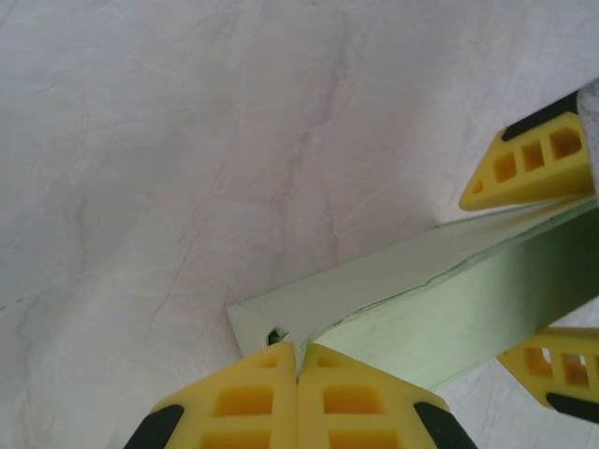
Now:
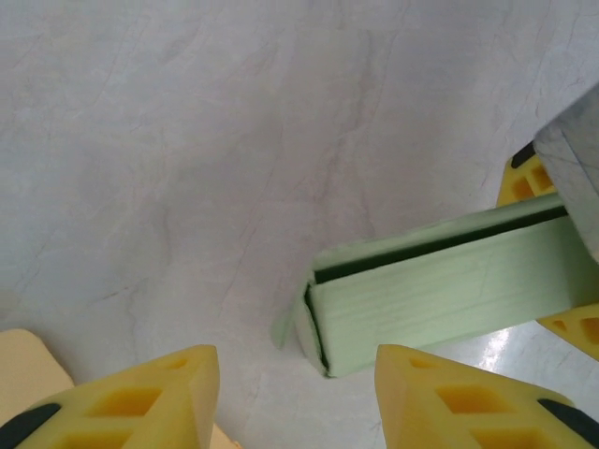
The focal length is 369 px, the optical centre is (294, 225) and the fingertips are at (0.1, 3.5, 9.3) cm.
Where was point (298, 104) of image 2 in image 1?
[259, 86]
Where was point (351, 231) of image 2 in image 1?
[312, 242]
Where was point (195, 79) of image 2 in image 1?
[132, 37]
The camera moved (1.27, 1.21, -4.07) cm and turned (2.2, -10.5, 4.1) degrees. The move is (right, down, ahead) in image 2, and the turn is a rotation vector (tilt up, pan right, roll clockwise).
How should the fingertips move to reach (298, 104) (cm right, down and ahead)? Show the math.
In image 1: (259, 86)
Lens distortion: small
Corrected for the turn = (259, 86) rotated by (-2.2, 10.5, -4.1) degrees = (318, 103)
Disparity in x = 318 - 298 = 20 px
Pixels from centre = 318 - 294 = 24 px
Depth = (focal length * move right - pixels from centre * move ahead) / disparity = (369 * 1.27 - 24 * (-4.07)) / 20 = (468.63 - (-97.68)) / 20 = 566.31 / 20 = 28.3 cm
Right of the camera = (x - centre x) * depth / focal length = (298 - 294) * 28.3 / 369 = 0.3 cm
Down from the camera = (y - centre y) * depth / focal length = (104 - 225) * 28.3 / 369 = -9.3 cm
Offset = (right, down, depth) - fingertips = (0.3, -9.3, 28.3) - (0.1, 3.5, 9.3) = (0.2, -12.8, 19.0) cm
Would closing now pinch that exact spot? no
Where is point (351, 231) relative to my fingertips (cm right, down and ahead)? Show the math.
In image 1: (312, 242)
Lens distortion: small
Corrected for the turn = (312, 242) rotated by (-2.2, 10.5, -4.1) degrees = (383, 253)
Disparity in x = 383 - 351 = 32 px
Pixels from centre = 383 - 294 = 89 px
Depth = (focal length * move right - pixels from centre * move ahead) / disparity = (369 * 1.27 - 89 * (-4.07)) / 32 = (468.63 - (-362.23)) / 32 = 830.86 / 32 = 26.0 cm
Right of the camera = (x - centre x) * depth / focal length = (351 - 294) * 26.0 / 369 = 4.0 cm
Down from the camera = (y - centre y) * depth / focal length = (231 - 225) * 26.0 / 369 = 0.4 cm
Offset = (right, down, depth) - fingertips = (4.0, 0.4, 26.0) - (0.1, 3.5, 9.3) = (3.9, -3.1, 16.7) cm
Would closing now pinch that exact spot? no
